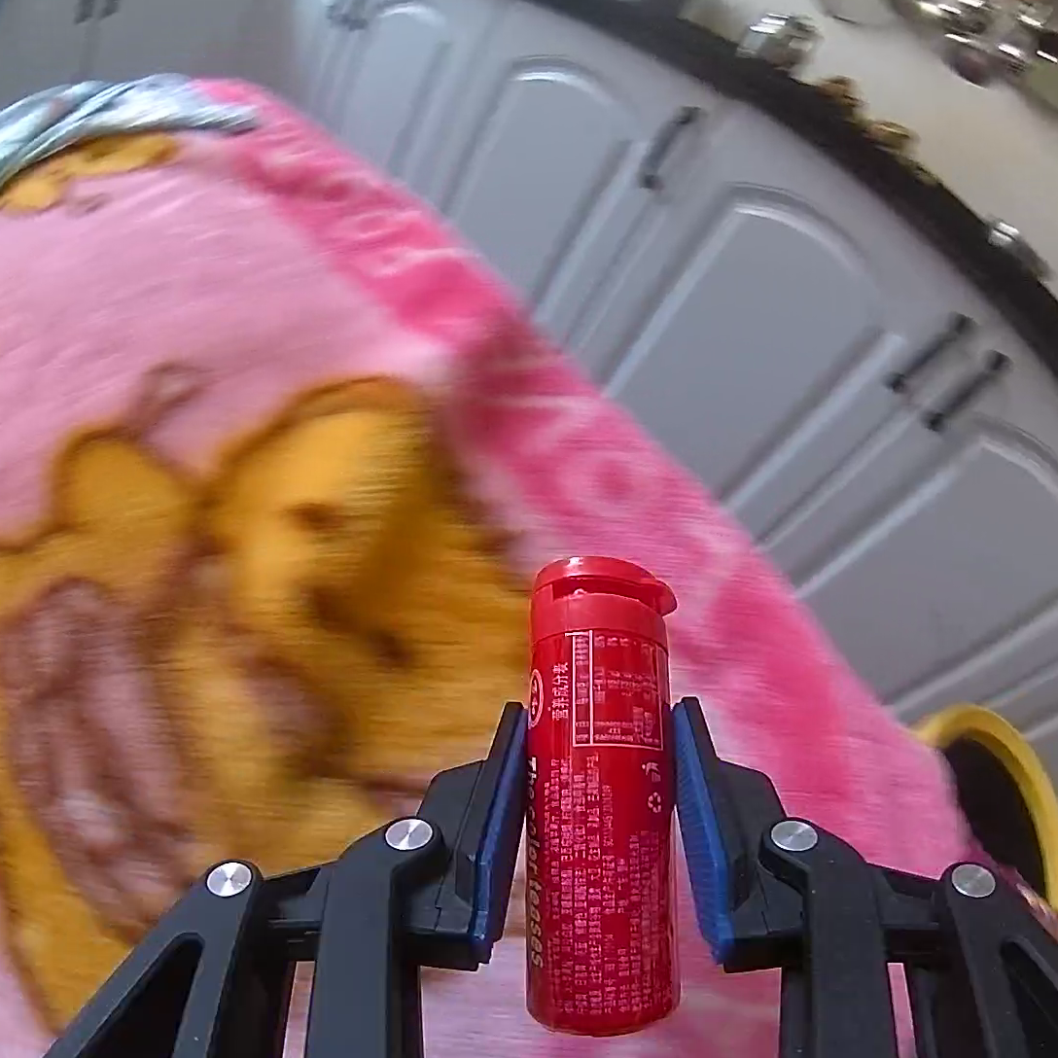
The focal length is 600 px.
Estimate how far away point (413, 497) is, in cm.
18.4
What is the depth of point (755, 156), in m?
0.544
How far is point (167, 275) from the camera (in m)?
0.183
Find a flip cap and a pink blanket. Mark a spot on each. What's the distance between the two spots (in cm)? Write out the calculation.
Flip cap: pixel (599, 608), depth ≈ 11.4 cm
Pink blanket: pixel (107, 546), depth ≈ 12.9 cm
Difference in the image plane ≈ 14.1 cm
Depth difference = 12.9 − 11.4 = 1.5 cm
Total distance = √(difference in the image plane² + depth difference²) = √(14.1² + 1.5²) = 14.2 cm
